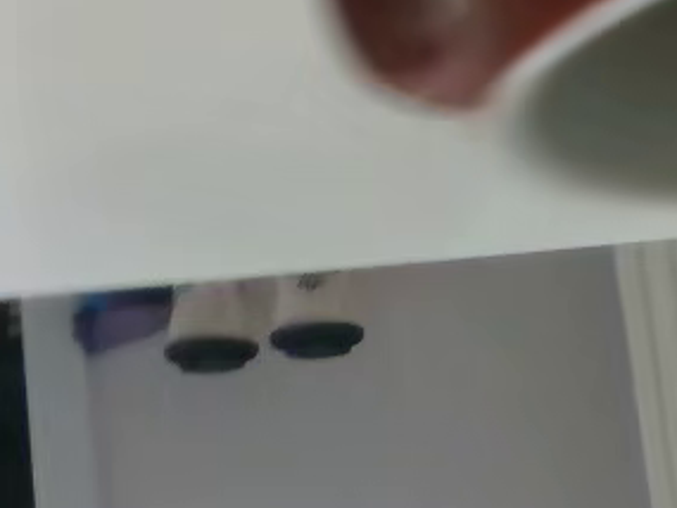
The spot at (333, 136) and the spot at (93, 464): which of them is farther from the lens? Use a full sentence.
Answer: Of the two, the spot at (333, 136) and the spot at (93, 464), the farther is the spot at (93, 464).
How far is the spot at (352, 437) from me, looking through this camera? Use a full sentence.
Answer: From the viewpoint of this photo, the spot at (352, 437) is 61.3in away.
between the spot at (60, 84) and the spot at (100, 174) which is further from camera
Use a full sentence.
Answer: Ranking the spot at (60, 84) and the spot at (100, 174) by depth, the farther comes out as the spot at (100, 174).
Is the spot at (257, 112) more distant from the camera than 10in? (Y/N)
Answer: Y
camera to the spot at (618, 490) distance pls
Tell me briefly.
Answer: The spot at (618, 490) is at a depth of 60.3in.
